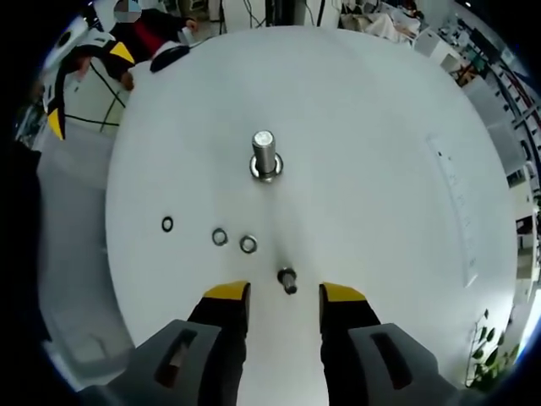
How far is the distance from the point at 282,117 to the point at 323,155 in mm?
76

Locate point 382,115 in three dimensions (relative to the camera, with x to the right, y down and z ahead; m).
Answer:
(0.172, -0.149, 0.227)

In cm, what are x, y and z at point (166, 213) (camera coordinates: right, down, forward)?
(-13.4, 0.8, 19.1)

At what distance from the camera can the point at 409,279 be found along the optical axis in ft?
0.562

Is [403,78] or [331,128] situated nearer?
[331,128]

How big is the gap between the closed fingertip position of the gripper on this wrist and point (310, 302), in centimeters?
6.7

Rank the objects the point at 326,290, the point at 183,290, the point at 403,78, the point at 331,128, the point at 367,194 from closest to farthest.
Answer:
1. the point at 326,290
2. the point at 183,290
3. the point at 367,194
4. the point at 331,128
5. the point at 403,78

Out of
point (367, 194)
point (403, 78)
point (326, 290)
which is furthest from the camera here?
point (403, 78)

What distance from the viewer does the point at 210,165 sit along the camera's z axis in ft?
0.669

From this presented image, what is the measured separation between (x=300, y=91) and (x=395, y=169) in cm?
18.0

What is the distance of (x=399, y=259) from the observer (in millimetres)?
178

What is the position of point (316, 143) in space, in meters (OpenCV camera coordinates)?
(0.050, -0.079, 0.211)

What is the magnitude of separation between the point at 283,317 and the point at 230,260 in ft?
0.278

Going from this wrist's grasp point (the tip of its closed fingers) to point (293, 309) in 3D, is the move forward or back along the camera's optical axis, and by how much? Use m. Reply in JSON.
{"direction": "forward", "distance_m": 0.042}

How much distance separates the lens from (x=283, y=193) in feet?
0.643

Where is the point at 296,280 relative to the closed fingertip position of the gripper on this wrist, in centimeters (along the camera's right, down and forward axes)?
(1.7, 1.4, 4.9)

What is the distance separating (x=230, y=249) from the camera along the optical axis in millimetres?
182

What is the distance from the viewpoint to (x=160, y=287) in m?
0.170

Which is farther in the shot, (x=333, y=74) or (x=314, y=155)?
(x=333, y=74)

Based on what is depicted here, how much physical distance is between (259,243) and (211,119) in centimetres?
18.1

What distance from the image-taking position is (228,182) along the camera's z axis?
7.83 inches

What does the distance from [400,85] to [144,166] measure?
51.3 centimetres

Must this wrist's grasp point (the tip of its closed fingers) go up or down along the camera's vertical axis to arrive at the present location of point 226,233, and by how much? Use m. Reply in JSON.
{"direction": "up", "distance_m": 0.034}

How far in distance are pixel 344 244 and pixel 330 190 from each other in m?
0.062

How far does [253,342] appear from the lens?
0.158 metres

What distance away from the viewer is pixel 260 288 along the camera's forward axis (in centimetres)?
17.3
